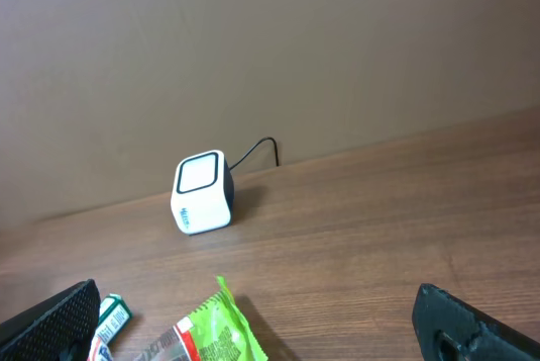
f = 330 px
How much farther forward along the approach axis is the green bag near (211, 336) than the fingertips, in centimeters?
12.9 centimeters.
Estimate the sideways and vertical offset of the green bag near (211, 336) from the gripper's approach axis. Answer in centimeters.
4.0 centimeters to the left; 17.1 centimeters down.
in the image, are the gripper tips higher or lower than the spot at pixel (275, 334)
Higher.
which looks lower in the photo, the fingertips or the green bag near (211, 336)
The green bag near (211, 336).
